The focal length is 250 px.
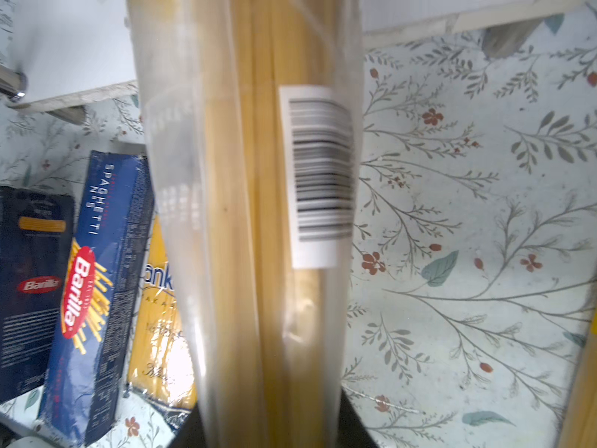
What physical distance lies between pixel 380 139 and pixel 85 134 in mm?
353

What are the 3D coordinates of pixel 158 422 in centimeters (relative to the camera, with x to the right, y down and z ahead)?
(-14.2, 18.7, 24.4)

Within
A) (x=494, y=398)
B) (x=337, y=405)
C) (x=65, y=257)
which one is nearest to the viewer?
(x=337, y=405)

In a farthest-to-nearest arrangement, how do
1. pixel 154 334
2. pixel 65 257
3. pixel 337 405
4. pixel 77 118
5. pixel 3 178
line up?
pixel 3 178, pixel 77 118, pixel 65 257, pixel 154 334, pixel 337 405

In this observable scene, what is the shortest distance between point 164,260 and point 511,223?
0.960ft

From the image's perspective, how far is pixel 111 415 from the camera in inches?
9.64

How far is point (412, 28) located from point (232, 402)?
0.705 feet

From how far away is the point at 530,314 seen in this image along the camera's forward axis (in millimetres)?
200

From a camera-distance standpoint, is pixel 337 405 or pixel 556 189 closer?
pixel 337 405

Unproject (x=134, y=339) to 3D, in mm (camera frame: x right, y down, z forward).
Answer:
(-163, 108, 236)

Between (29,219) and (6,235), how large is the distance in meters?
0.024

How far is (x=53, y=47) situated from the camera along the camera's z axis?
0.755 feet

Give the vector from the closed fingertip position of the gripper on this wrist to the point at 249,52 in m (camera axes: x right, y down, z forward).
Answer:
(0.000, -0.083, -0.042)

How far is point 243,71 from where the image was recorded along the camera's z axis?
2.06 inches

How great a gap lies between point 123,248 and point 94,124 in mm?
175

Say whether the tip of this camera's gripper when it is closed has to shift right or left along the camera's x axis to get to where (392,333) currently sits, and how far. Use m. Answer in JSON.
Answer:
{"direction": "right", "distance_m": 0.085}

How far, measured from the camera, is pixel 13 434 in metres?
0.275

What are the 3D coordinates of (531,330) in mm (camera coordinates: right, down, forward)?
(166, 71, 199)

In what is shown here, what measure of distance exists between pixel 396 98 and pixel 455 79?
47 millimetres

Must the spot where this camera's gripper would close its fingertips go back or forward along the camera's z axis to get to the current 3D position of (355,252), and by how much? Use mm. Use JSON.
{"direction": "forward", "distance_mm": 130}

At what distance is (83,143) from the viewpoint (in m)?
0.294

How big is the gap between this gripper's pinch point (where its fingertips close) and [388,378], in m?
0.158

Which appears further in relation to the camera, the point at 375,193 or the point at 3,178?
the point at 3,178

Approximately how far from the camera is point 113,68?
0.695 feet

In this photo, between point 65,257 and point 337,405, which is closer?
point 337,405

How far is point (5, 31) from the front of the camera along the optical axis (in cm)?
34.4

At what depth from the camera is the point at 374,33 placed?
17.3 cm
